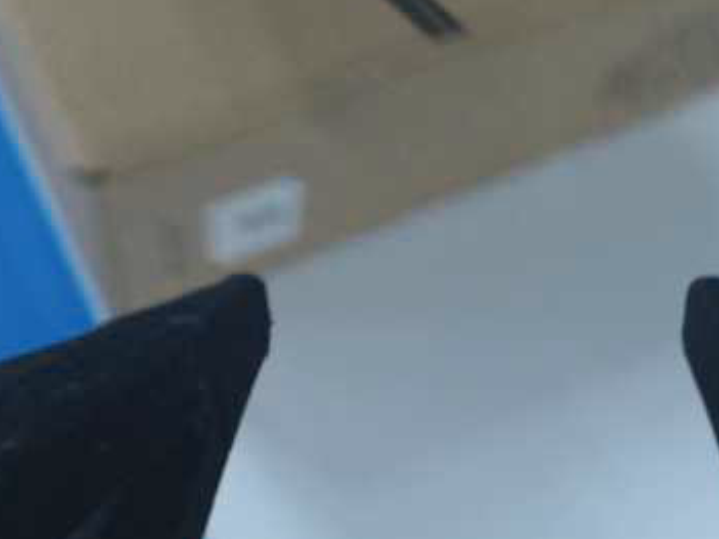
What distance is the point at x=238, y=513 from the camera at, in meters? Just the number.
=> 0.364
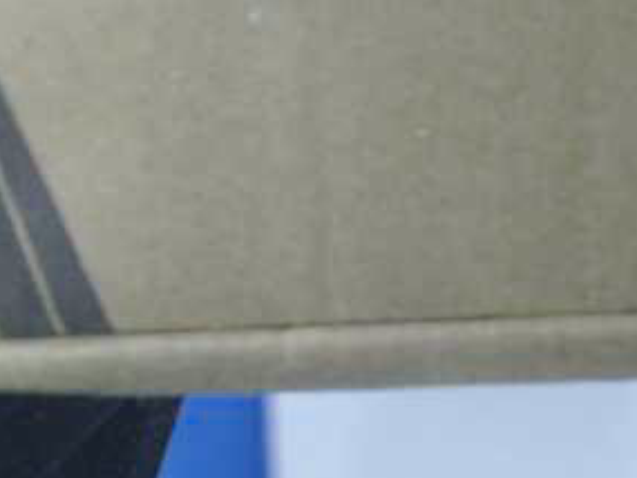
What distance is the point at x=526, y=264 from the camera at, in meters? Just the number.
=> 0.096
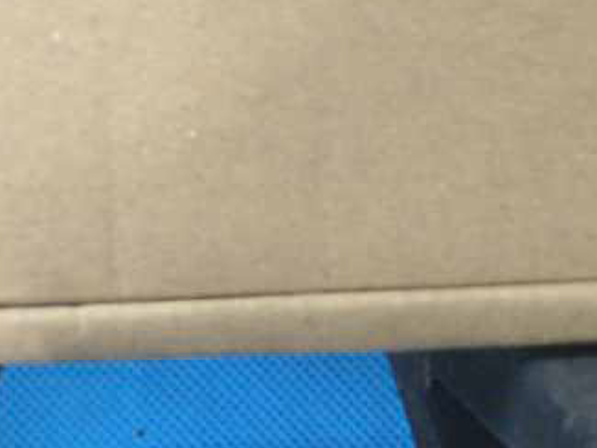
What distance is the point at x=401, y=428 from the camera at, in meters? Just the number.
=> 0.191
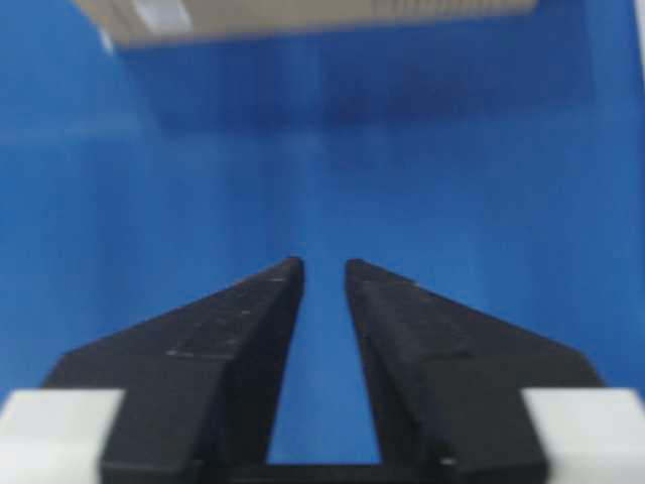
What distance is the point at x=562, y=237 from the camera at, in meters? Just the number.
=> 0.317
